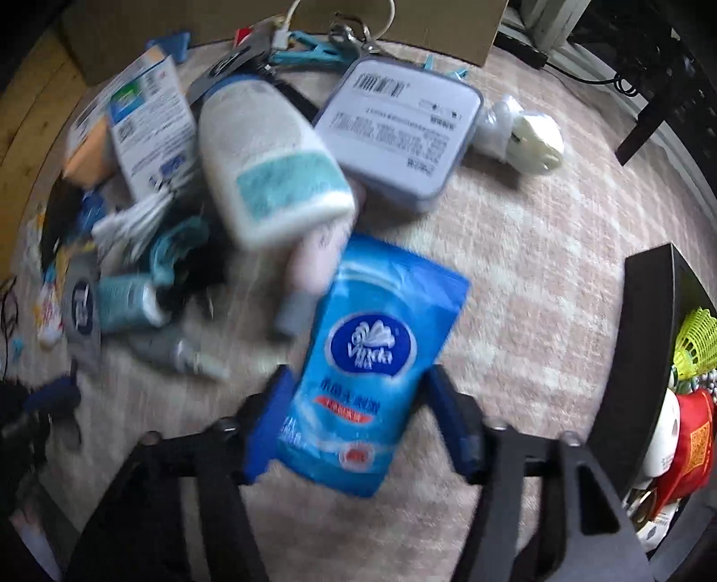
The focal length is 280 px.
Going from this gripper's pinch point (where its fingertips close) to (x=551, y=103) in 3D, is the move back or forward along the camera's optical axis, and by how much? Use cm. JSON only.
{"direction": "forward", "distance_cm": 3.3}

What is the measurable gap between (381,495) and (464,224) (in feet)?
0.55

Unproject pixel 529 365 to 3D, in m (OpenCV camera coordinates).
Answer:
(0.104, 0.040, 0.143)

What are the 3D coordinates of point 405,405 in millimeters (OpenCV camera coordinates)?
(23, 52, 129)

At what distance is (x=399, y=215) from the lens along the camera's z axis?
15.1 cm

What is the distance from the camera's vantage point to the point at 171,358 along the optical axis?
0.13 m

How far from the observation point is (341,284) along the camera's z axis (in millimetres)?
130

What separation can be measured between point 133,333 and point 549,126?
0.963 feet

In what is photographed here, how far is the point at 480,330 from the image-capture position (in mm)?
145

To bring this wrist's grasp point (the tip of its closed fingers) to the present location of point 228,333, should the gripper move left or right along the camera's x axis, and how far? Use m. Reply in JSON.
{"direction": "left", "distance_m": 0.075}

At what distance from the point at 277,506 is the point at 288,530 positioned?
2.5 cm

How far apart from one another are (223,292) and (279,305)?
0.117ft

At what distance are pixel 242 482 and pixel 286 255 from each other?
0.11 m

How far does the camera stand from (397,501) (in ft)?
0.44

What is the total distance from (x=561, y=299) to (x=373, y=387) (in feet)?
0.44

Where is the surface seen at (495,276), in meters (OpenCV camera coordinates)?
(0.080, -0.014, 0.148)

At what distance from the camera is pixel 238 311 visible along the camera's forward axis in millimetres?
144

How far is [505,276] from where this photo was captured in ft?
0.49

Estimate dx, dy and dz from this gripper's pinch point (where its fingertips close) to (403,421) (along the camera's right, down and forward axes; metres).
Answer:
(0.021, 0.025, 0.001)

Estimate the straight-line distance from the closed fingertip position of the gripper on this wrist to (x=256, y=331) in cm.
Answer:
6.2

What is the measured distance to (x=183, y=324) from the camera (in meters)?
0.14

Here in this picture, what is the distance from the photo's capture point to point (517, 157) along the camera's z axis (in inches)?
5.36
